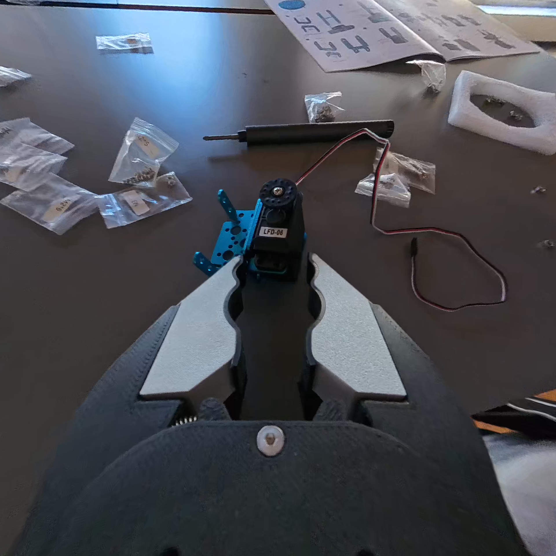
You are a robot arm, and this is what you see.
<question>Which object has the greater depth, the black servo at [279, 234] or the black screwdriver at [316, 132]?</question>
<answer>the black screwdriver</answer>
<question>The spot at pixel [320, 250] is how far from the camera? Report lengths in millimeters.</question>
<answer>179 mm</answer>
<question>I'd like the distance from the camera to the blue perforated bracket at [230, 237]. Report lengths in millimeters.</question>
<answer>171 mm</answer>
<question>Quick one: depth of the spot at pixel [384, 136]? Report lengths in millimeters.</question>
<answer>245 mm</answer>
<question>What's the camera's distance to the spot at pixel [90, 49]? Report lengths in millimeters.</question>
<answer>283 mm</answer>
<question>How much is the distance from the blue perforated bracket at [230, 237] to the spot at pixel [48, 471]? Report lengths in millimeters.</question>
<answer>153 mm</answer>
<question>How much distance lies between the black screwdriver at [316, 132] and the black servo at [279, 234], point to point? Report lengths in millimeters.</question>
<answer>160 mm</answer>
